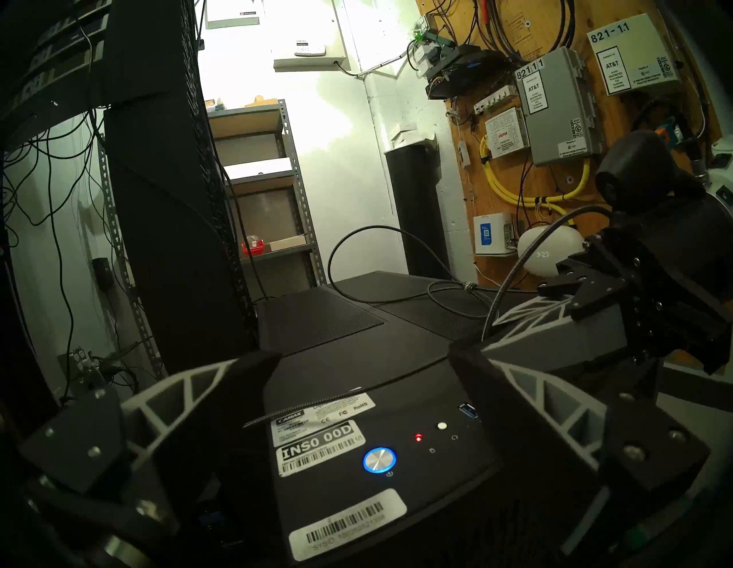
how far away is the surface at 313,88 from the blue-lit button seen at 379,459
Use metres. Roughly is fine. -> Roughly 2.05 metres.
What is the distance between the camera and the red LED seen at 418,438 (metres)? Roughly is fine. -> The camera is 0.15 metres from the red LED seen at 418,438.
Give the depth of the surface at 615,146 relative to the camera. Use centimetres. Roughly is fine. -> The camera is 12 centimetres from the surface at 615,146.
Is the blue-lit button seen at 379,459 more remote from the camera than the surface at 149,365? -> nope
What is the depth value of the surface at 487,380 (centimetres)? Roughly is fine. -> I'd estimate 9 centimetres.
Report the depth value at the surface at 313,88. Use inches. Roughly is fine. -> It's about 65 inches away.
